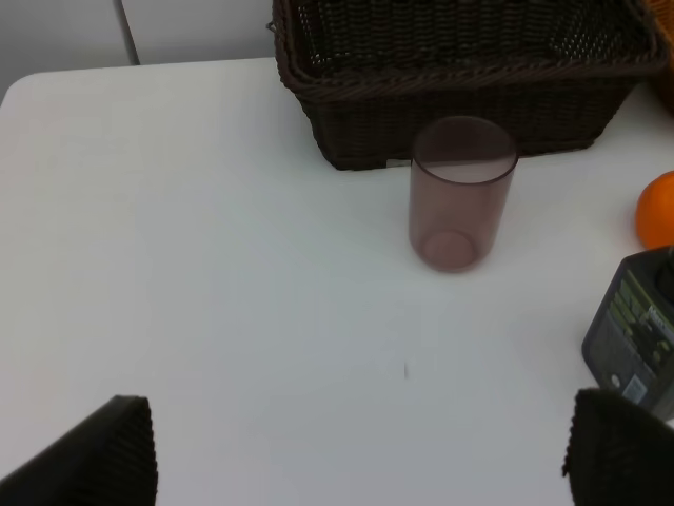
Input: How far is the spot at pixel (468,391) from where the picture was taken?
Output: 16.4 in
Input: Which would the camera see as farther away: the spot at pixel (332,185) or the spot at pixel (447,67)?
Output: the spot at pixel (447,67)
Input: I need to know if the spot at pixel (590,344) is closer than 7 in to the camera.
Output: no
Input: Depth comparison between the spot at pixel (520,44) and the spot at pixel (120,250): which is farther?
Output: the spot at pixel (520,44)
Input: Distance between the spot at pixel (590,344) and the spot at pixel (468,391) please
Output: 3.3 in
